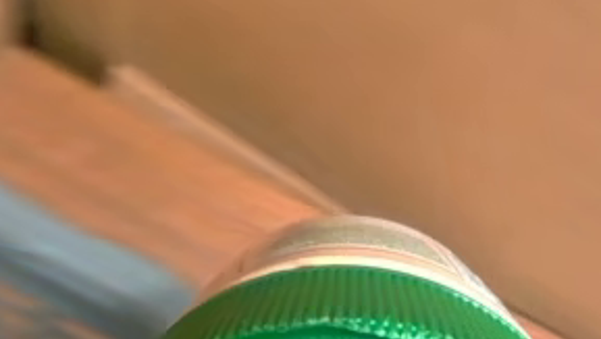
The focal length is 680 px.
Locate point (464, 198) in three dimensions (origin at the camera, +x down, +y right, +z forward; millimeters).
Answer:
(25, 139, 572)

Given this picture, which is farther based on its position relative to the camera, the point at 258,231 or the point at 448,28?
the point at 258,231

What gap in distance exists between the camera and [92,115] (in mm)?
615

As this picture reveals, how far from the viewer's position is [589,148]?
47.6cm

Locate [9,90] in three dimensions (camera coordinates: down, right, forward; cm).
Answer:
(-7.0, -25.8, 60.6)

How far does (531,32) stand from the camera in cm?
43.7

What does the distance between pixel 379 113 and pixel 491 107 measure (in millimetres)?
96

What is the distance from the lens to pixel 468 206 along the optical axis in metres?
0.579

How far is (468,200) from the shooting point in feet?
1.878

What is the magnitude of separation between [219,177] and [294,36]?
0.151 meters

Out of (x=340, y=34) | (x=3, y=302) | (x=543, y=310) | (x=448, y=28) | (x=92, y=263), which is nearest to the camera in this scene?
(x=92, y=263)

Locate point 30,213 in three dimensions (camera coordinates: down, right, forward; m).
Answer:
(0.017, -0.102, 0.254)

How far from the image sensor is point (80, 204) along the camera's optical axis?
1.851 ft

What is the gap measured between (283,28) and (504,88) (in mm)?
176

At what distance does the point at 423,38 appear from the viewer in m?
0.482

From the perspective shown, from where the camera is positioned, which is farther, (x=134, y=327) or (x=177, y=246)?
(x=177, y=246)

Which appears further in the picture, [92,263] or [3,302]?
[3,302]

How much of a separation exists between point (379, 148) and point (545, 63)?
0.172m

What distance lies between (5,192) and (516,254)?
0.455 meters

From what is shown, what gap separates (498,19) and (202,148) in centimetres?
29.6

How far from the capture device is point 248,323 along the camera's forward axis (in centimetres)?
6.8

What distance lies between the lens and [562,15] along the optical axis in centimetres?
41.9

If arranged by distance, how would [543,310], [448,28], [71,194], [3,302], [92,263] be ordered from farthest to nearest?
[543,310]
[71,194]
[448,28]
[3,302]
[92,263]
